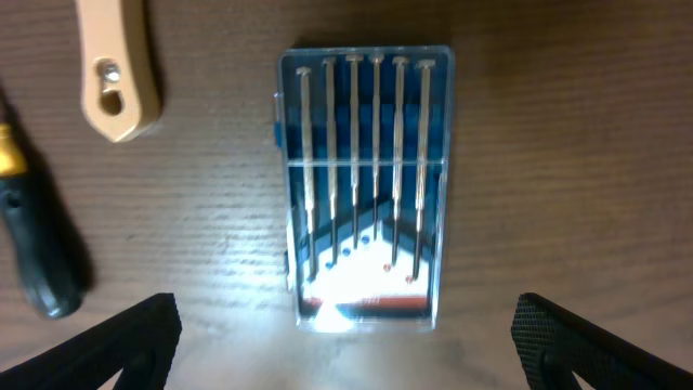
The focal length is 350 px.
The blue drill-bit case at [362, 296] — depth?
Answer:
0.182 m
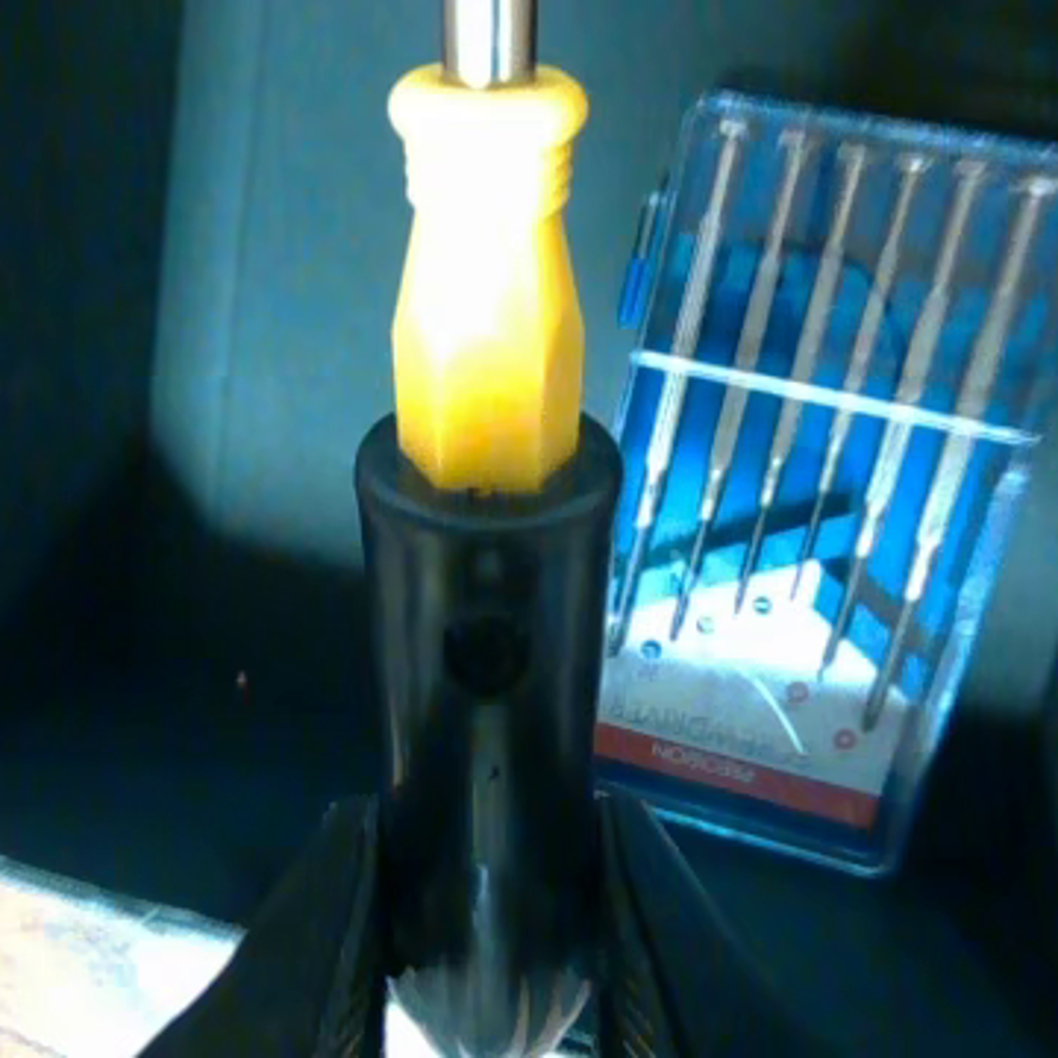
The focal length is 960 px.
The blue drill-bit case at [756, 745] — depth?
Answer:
0.193 m
